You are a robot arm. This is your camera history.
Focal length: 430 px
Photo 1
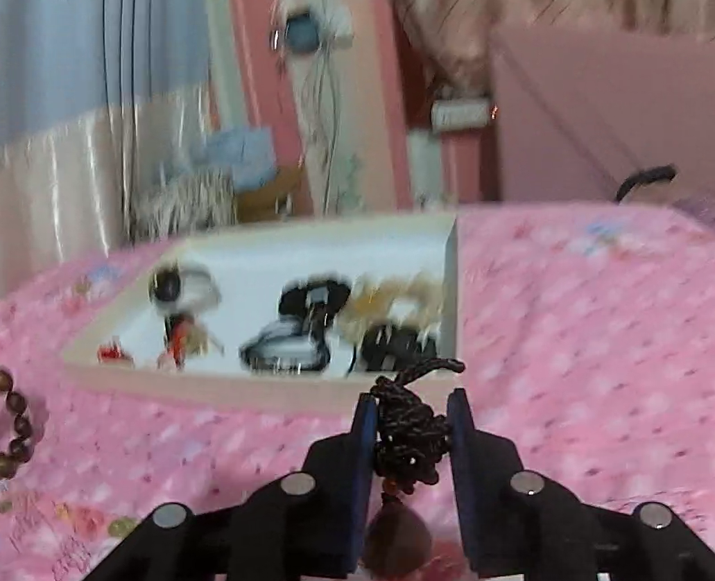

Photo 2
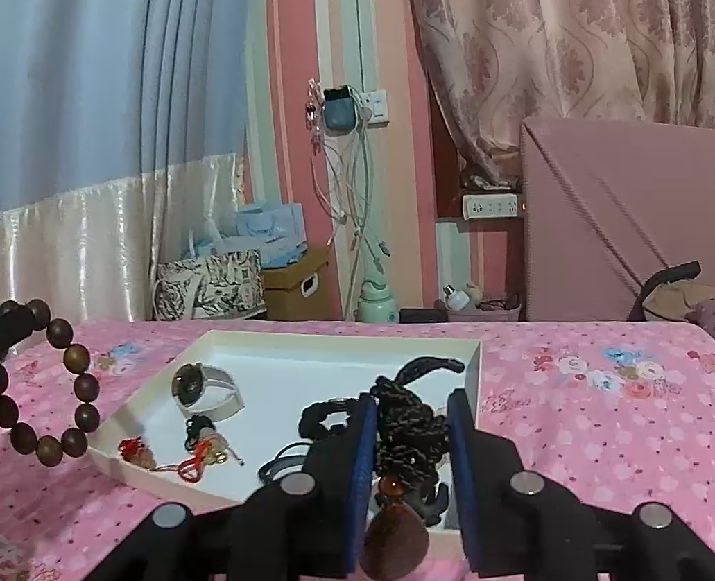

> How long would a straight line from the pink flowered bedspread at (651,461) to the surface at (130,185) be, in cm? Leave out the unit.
85.1
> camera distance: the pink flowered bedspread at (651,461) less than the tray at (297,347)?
Yes
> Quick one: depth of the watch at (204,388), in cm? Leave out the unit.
40.6
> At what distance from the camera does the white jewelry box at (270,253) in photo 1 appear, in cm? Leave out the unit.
47.6
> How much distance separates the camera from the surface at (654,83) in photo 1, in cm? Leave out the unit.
79.3
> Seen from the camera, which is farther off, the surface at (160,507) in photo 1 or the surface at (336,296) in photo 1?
surface at (336,296) in photo 1
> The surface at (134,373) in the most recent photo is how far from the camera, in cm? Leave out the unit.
48.3
